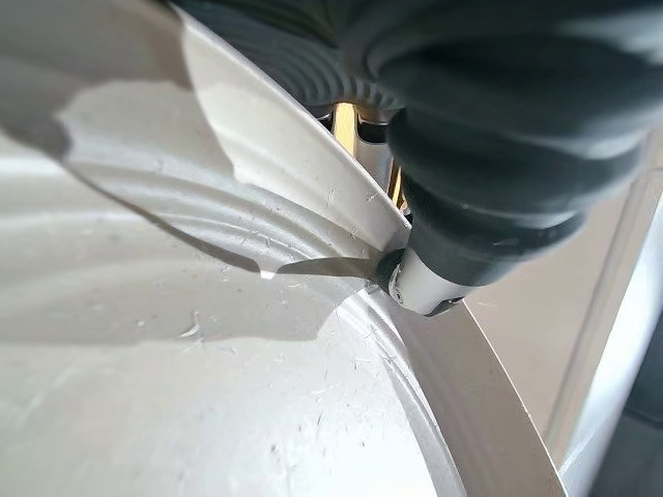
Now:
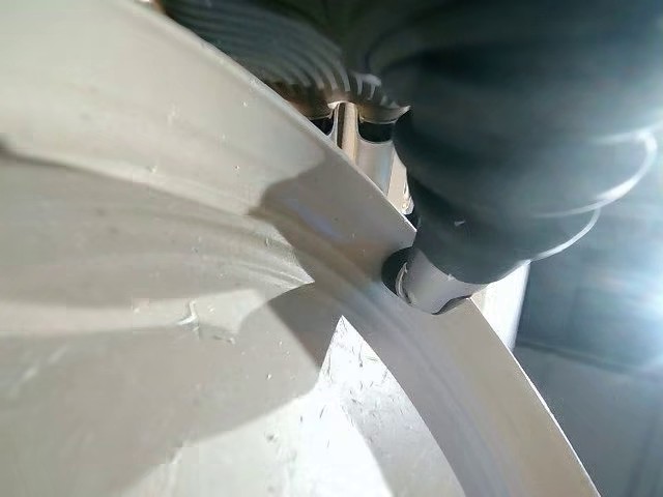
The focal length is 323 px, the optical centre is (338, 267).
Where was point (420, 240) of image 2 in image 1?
on the gripper
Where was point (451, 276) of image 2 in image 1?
on the gripper
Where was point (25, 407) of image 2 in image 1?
on the gripper
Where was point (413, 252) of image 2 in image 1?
on the gripper
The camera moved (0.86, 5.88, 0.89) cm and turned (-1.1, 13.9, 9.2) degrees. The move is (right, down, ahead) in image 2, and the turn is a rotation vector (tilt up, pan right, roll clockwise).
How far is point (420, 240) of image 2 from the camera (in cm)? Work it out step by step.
In image 1: it moves with the camera, so can't triangulate
Depth ≈ 8.1 cm
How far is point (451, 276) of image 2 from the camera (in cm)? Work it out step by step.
In image 1: it moves with the camera, so can't triangulate
Depth ≈ 8.7 cm
